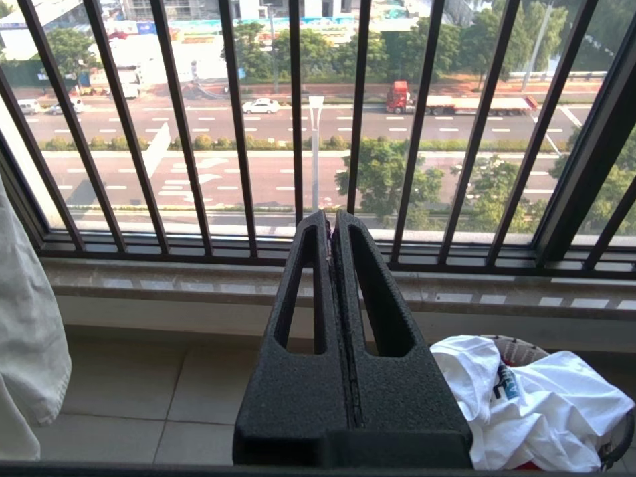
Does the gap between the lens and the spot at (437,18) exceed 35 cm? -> Yes
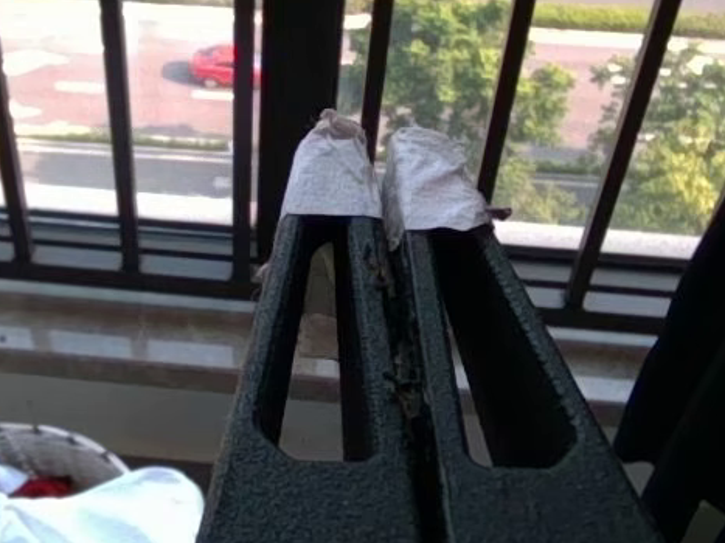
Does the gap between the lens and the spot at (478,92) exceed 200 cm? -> No
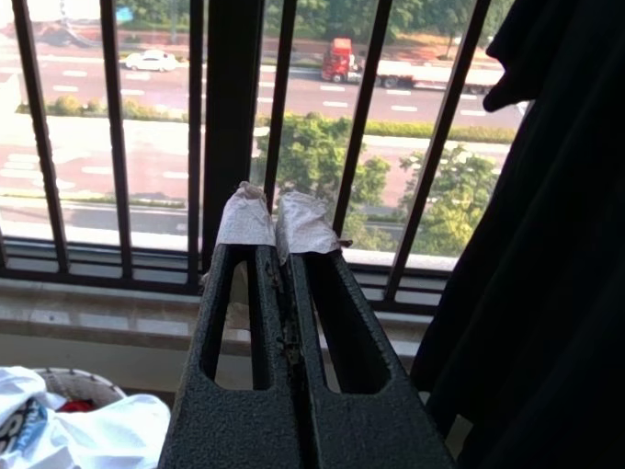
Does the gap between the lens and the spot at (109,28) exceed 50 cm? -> Yes
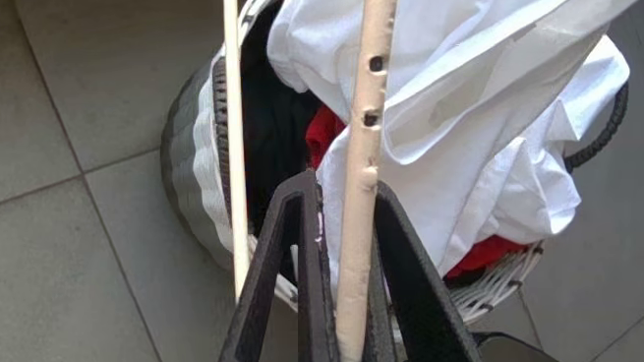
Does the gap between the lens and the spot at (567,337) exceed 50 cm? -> Yes
